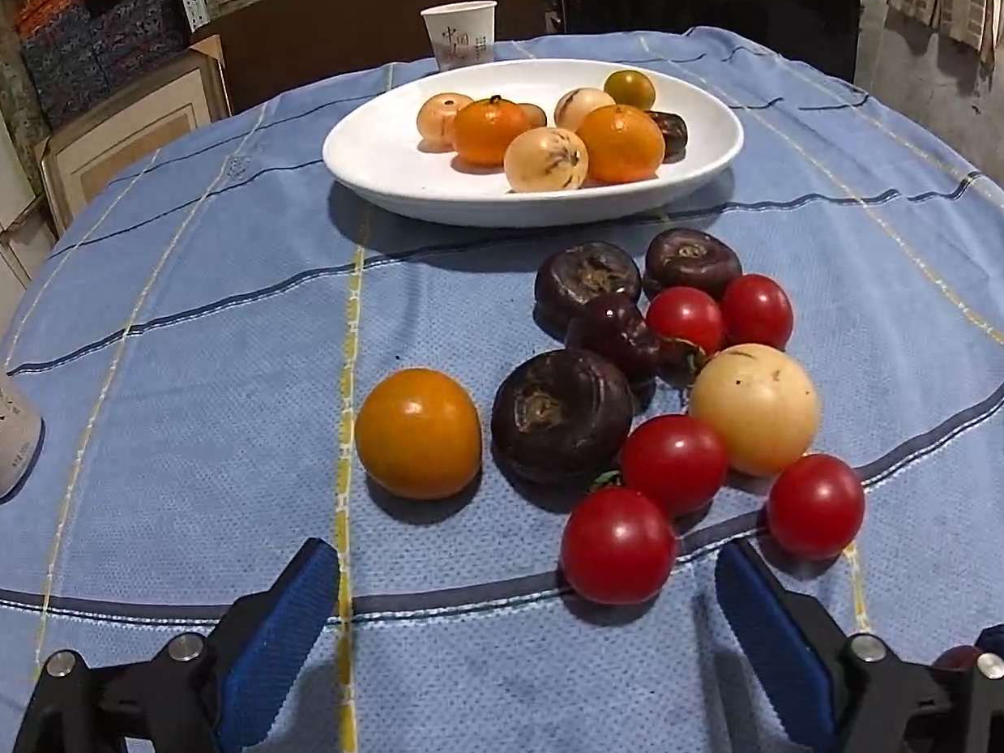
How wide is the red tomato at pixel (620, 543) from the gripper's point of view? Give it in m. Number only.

0.029

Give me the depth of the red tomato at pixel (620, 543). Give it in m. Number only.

0.115

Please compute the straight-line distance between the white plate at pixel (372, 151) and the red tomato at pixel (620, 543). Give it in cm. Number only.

27.7

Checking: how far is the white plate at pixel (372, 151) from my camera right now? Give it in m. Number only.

0.273

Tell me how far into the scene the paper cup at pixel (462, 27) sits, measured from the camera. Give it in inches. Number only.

13.9

